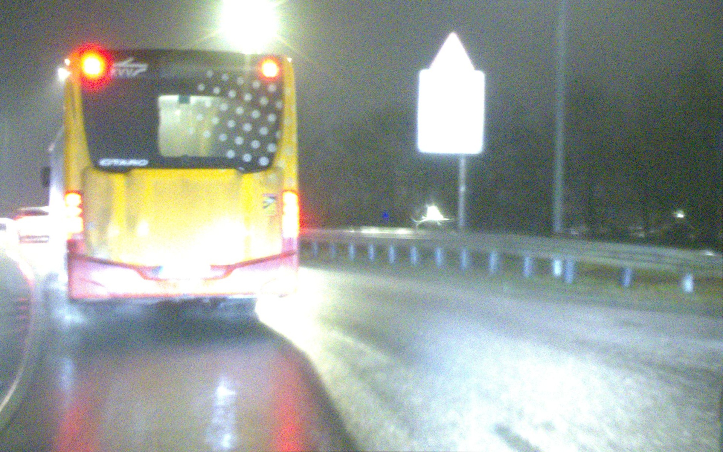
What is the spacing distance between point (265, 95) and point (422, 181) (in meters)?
12.1

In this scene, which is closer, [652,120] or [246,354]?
[246,354]

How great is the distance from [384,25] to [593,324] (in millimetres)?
11906

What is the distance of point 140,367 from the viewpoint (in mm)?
13307

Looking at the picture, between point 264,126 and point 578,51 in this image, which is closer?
point 264,126

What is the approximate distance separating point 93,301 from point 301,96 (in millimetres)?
3025

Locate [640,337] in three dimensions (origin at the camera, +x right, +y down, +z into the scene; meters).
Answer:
(2.95, 1.20, 13.51)

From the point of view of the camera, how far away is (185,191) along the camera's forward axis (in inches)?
524

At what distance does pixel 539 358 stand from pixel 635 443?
13.0 ft

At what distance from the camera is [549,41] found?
83.0ft

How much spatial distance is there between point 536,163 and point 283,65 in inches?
499

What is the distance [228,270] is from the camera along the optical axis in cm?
1346

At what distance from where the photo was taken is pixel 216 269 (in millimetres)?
13473

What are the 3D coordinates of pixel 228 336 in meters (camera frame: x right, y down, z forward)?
(-1.38, 1.22, 13.68)

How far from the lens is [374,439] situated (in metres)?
8.06

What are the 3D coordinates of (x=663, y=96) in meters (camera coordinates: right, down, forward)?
(16.57, -6.78, 70.29)

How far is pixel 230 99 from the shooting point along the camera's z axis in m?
13.4

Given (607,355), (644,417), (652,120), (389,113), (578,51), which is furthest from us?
(652,120)

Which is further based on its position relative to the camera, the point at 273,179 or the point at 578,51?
the point at 578,51

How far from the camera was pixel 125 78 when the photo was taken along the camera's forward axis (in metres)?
13.2

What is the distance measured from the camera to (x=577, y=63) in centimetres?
2223

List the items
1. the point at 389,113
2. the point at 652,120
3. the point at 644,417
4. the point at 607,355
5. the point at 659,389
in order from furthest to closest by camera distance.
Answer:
the point at 652,120
the point at 389,113
the point at 607,355
the point at 659,389
the point at 644,417

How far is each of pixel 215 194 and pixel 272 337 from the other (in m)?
1.62
